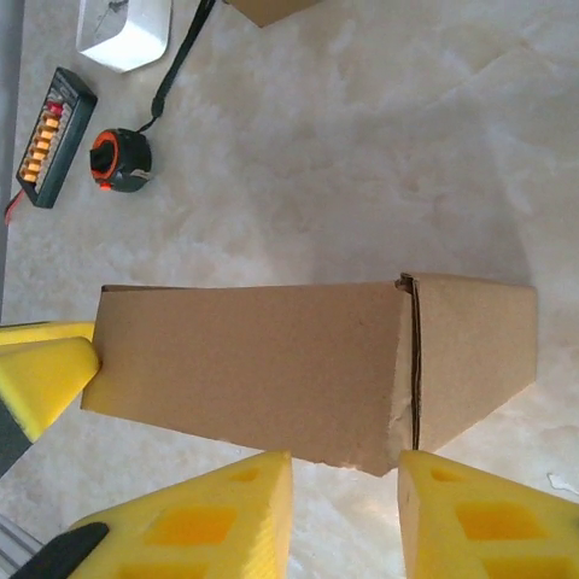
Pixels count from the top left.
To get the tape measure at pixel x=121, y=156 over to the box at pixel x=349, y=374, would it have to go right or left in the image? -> right
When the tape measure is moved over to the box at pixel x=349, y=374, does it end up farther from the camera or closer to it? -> closer
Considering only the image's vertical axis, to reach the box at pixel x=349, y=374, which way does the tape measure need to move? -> down
